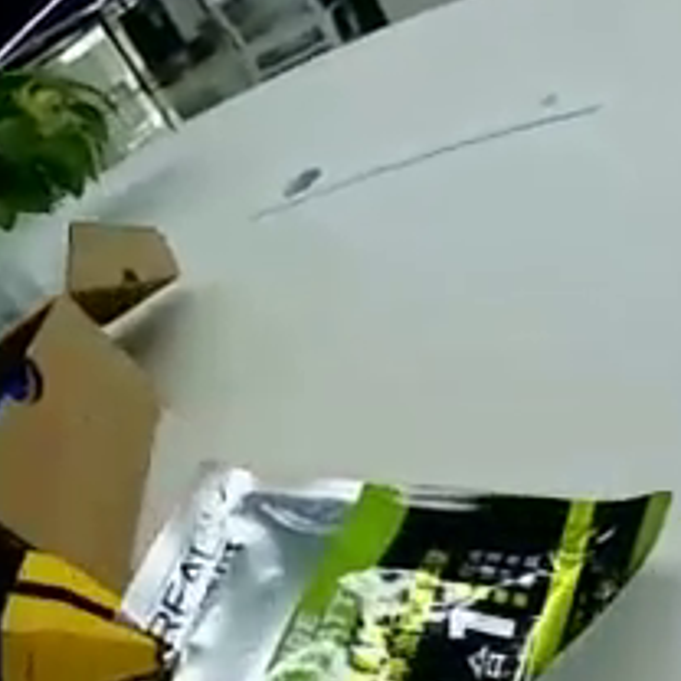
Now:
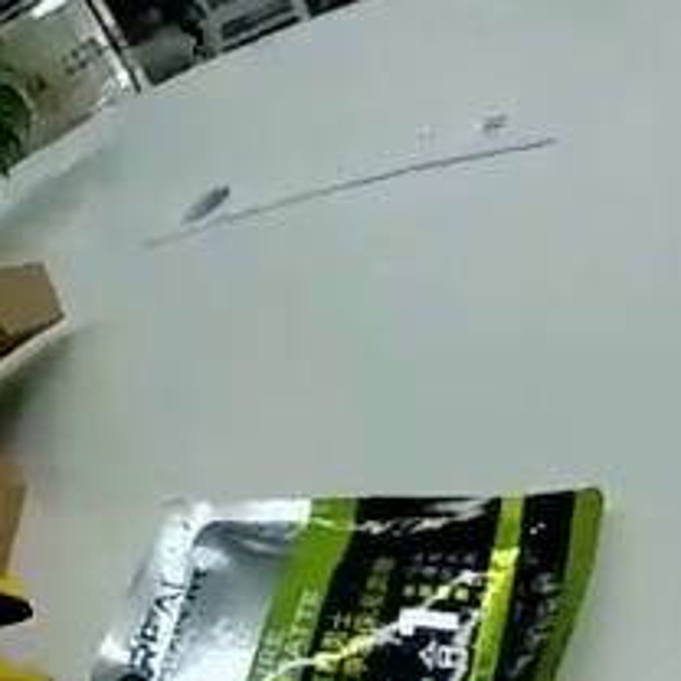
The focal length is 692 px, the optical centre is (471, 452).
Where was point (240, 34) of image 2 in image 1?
[276, 64]
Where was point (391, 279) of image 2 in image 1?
[480, 210]
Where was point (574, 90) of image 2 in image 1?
[612, 68]
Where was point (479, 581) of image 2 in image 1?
moved
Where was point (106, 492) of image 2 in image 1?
[246, 387]
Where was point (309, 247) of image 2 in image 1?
[404, 199]
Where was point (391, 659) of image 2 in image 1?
moved
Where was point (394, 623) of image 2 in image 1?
moved
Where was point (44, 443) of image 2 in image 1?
[175, 370]
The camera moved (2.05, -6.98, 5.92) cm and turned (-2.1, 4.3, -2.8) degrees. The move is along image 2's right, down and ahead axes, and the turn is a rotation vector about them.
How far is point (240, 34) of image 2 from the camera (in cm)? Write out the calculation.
In image 1: (276, 64)
Lens distortion: too large to triangulate
Estimated depth ≈ 269.0 cm
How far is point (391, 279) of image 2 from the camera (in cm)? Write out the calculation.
In image 1: (480, 210)
Lens distortion: too large to triangulate
Estimated depth ≈ 29.9 cm
